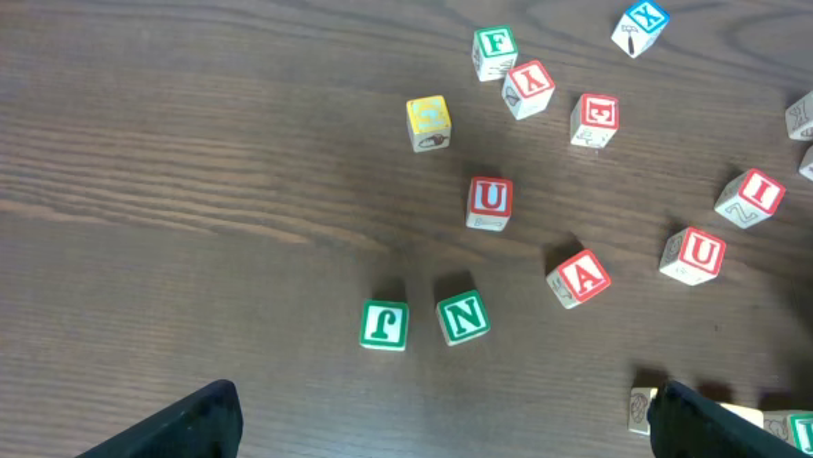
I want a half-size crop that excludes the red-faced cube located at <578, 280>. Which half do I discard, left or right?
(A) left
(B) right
(B) right

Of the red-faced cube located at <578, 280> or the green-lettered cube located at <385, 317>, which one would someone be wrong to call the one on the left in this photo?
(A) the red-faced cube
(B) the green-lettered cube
(A) the red-faced cube

